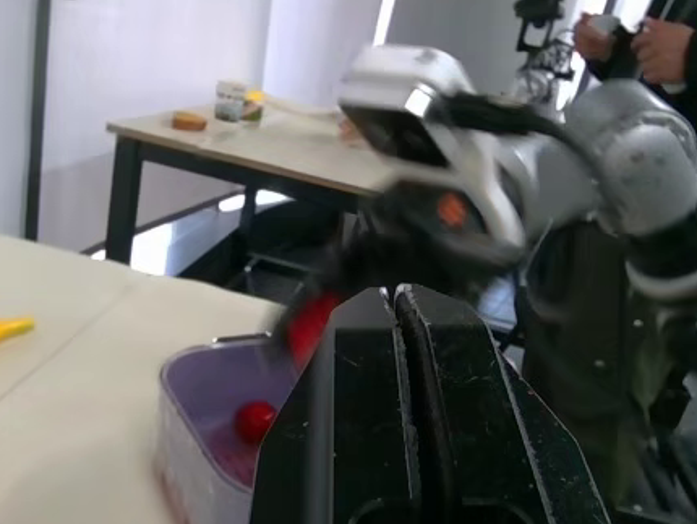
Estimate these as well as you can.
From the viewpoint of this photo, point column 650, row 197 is 317 mm away.
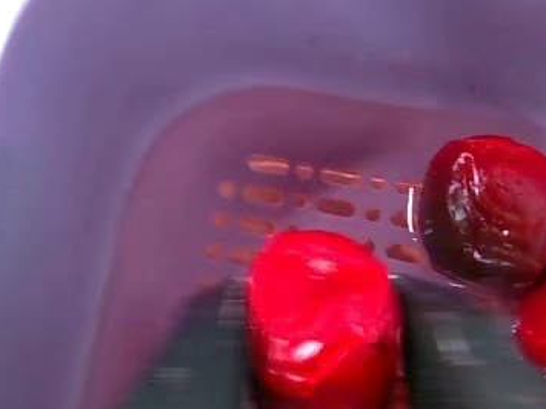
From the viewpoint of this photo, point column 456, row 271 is 125 mm away.
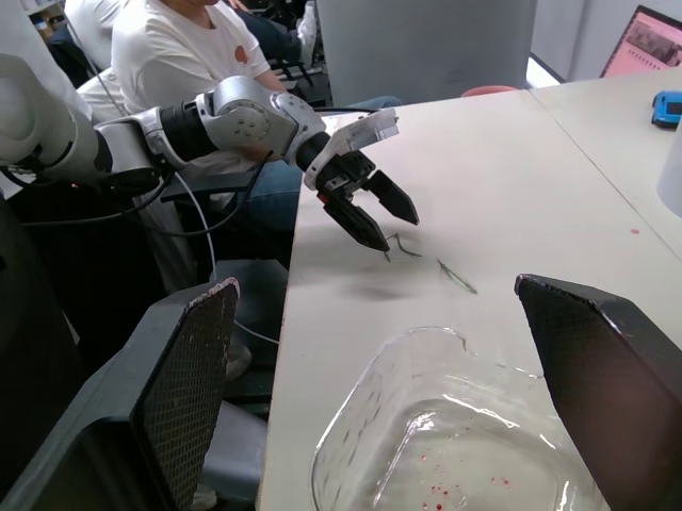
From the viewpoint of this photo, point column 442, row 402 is 334 mm away.
